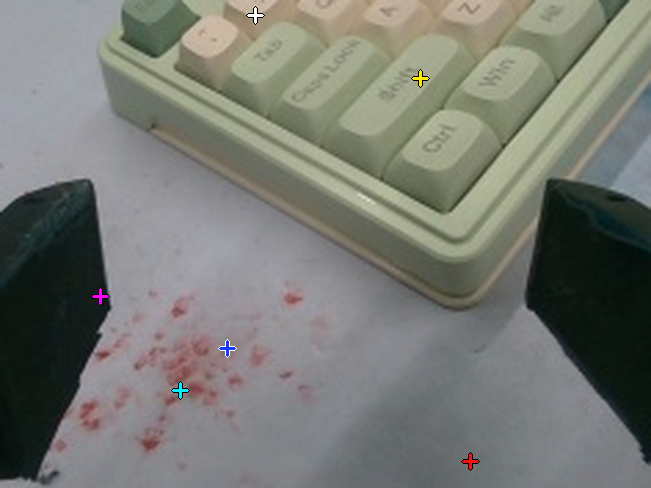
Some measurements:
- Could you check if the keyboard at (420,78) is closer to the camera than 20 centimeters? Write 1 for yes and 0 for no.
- 1
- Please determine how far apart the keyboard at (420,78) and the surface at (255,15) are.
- 5.4 centimeters
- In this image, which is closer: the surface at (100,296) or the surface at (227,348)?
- the surface at (100,296)
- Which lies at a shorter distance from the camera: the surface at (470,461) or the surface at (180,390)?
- the surface at (470,461)
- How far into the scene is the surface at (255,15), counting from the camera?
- 17.0 centimeters
